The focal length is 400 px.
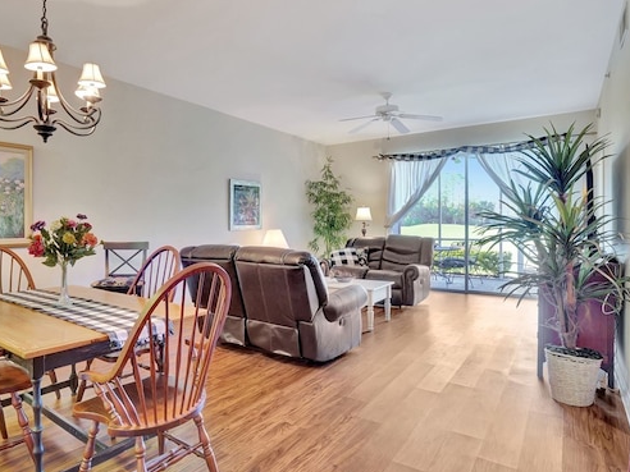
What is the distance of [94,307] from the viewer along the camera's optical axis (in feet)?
6.77

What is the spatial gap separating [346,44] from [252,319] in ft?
8.48

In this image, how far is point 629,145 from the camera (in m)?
2.92

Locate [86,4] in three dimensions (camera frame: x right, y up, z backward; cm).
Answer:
(-164, 166, -271)

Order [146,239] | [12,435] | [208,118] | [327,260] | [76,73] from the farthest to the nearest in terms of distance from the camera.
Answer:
[327,260] > [208,118] > [146,239] > [76,73] > [12,435]

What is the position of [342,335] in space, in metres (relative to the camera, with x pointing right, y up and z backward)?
(0.23, -0.87, -3.56)

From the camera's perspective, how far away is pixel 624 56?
3.14 meters

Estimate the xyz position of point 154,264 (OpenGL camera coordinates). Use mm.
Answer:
(-1957, -341, -4705)

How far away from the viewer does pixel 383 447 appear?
2.25 m

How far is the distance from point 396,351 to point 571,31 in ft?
10.2

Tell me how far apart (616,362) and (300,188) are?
5.18m

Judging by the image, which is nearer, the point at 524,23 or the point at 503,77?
the point at 524,23

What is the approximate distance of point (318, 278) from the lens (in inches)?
127

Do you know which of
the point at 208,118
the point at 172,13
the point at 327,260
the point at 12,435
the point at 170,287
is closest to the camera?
the point at 170,287

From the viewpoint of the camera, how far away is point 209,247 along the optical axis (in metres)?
3.55

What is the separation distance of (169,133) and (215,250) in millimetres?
2142

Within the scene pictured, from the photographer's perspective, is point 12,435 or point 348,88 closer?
point 12,435

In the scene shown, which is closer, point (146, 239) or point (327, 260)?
point (146, 239)

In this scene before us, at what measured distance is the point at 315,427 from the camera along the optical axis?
241cm

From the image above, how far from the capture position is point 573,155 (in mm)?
2857

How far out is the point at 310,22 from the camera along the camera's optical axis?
10.3 feet

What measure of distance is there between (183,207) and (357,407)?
3397mm

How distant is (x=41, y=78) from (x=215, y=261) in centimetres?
187
